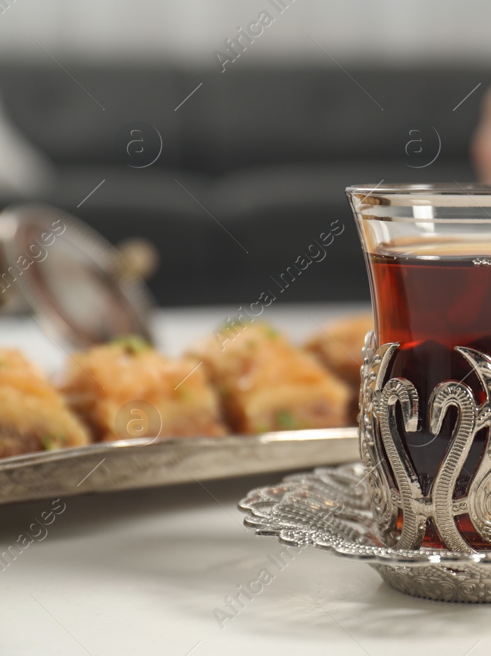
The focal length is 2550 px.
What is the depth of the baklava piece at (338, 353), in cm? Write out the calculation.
Opposite edges: (307, 341), (357, 398)
Actual size ≈ 2.2 cm
Size in pixels = √((357 - 307)² + (398 - 341)²) = 76 px
Distance from the camera = focal length · actual size / size in pixels = 2550 · 2.2 / 76 = 73.8 cm
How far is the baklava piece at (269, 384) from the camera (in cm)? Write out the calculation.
Opposite edges: (188, 353), (348, 423)
Actual size ≈ 4.7 cm
Size in pixels = √((348 - 188)² + (423 - 353)²) = 175 px
Distance from the camera = focal length · actual size / size in pixels = 2550 · 4.7 / 175 = 68.5 cm
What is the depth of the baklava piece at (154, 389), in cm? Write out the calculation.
Opposite edges: (60, 390), (210, 385)
Actual size ≈ 4.0 cm
Size in pixels = √((210 - 60)² + (390 - 385)²) = 150 px
Distance from the camera = focal length · actual size / size in pixels = 2550 · 4.0 / 150 = 68.0 cm
